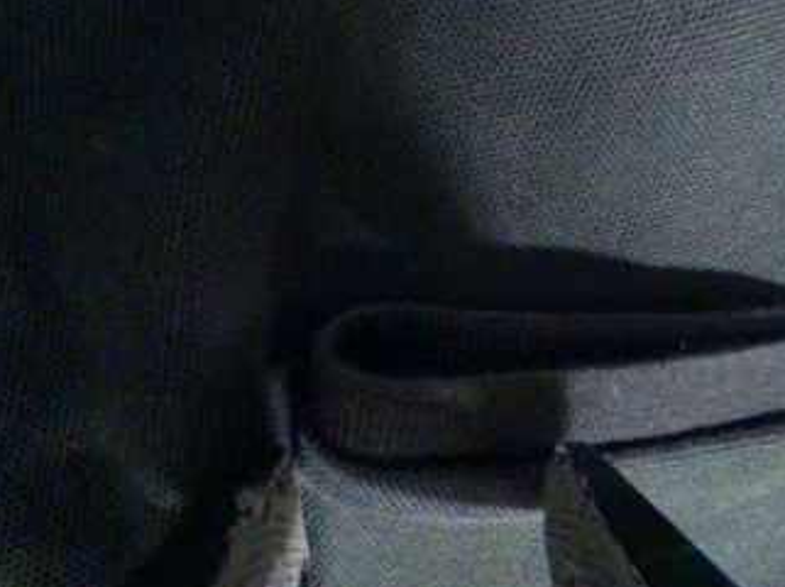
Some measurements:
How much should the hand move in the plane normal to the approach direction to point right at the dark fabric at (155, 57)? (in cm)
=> 2.7 left / 5.0 up
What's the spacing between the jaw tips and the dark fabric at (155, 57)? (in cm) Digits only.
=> 5.7
